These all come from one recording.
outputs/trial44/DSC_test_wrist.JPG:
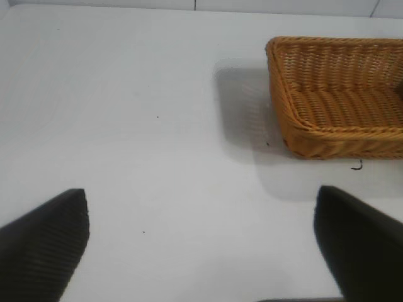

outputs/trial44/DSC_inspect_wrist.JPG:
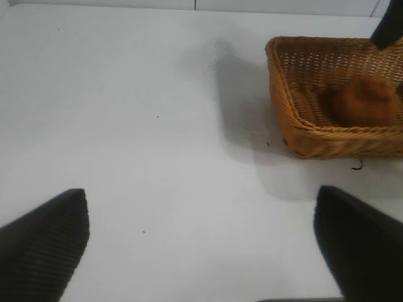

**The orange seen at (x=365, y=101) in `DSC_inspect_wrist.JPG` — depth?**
I'd say 46.0 centimeters.

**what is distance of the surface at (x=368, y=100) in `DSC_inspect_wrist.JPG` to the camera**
45.8 centimeters, roughly.

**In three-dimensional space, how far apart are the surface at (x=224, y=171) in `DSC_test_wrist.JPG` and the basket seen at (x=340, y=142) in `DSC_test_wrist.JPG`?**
About 14.7 centimeters apart.

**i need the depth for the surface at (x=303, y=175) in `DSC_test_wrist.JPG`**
43.7 centimeters from the camera.

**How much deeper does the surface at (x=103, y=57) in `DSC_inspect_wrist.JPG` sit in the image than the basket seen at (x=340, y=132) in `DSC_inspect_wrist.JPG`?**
The surface at (x=103, y=57) in `DSC_inspect_wrist.JPG` is farther by 19.5 centimeters.

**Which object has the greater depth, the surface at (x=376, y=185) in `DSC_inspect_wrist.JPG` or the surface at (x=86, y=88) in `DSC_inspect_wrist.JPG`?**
Looks like the surface at (x=86, y=88) in `DSC_inspect_wrist.JPG`.

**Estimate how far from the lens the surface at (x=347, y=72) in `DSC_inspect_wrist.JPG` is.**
About 52.0 centimeters.

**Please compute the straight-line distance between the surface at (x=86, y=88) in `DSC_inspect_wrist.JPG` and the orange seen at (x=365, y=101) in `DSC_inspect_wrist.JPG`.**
About 42.0 centimeters, straight-line.

